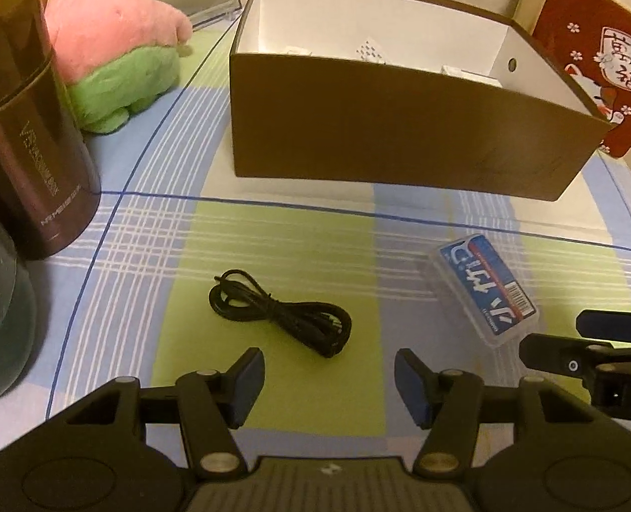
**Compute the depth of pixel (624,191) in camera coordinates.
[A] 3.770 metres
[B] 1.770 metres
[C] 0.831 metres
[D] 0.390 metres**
[D]

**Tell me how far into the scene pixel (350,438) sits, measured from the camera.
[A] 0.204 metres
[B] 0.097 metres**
[A]

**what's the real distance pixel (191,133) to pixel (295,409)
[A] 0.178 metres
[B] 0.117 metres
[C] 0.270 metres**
[C]

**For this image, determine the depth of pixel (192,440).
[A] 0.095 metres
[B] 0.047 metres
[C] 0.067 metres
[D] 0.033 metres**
[C]

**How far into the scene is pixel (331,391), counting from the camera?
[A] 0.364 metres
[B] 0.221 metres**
[B]

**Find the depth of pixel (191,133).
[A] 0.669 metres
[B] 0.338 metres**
[B]

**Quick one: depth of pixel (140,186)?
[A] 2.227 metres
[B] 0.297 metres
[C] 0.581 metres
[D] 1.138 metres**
[B]

